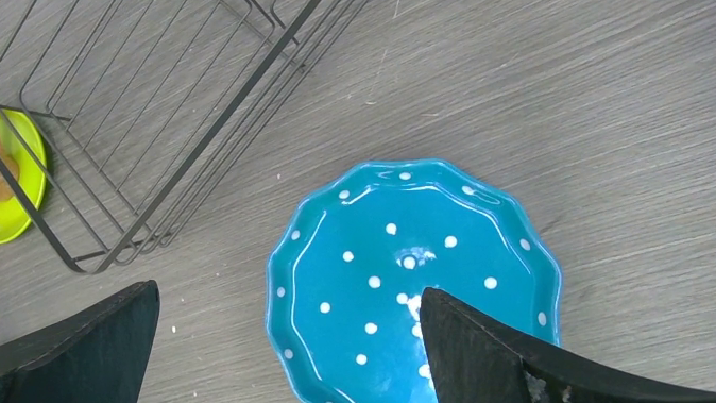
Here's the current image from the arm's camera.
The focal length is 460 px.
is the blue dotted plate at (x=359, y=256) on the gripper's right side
Yes

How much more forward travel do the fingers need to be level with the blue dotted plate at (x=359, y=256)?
12.0 cm

